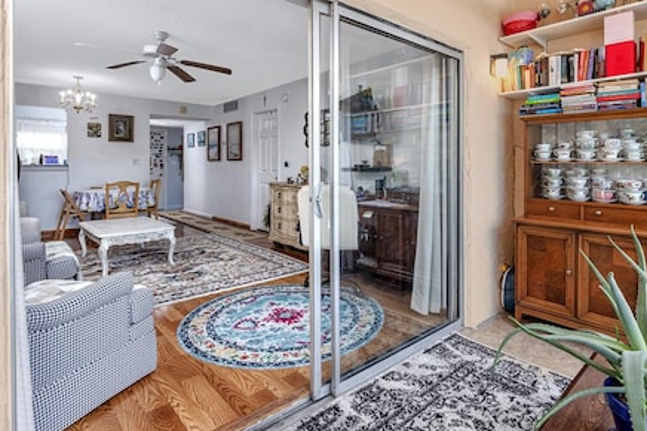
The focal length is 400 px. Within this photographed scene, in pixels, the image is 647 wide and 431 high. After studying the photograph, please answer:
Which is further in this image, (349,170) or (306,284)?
(306,284)

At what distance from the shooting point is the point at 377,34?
2237 millimetres

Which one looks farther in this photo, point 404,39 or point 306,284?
point 306,284

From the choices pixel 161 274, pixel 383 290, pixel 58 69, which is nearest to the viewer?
pixel 383 290

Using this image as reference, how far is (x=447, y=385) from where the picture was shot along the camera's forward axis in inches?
85.8

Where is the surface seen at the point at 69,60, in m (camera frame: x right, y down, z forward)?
(-3.10, -1.93, 5.12)

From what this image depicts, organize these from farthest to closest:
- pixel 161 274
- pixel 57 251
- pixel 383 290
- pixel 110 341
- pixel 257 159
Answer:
pixel 257 159 → pixel 161 274 → pixel 57 251 → pixel 383 290 → pixel 110 341

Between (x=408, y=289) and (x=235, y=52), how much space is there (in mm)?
3439

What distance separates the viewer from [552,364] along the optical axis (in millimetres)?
2308

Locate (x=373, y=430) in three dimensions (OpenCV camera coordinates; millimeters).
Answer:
(237, 958, 1856)

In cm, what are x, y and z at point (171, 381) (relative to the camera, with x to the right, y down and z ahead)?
(-82, 90, 238)

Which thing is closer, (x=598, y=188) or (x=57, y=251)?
(x=598, y=188)

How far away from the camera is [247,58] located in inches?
190

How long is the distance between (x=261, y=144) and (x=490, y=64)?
4.61 meters

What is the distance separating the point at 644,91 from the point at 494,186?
3.70 ft

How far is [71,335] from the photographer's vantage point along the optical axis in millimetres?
1972

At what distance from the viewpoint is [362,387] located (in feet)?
7.28

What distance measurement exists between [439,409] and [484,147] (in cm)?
180

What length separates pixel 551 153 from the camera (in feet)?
8.96

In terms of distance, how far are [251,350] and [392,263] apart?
1.07 metres

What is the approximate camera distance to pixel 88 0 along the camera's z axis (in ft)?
10.7

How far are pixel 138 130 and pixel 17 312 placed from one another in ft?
22.7

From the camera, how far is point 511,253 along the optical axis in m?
3.20
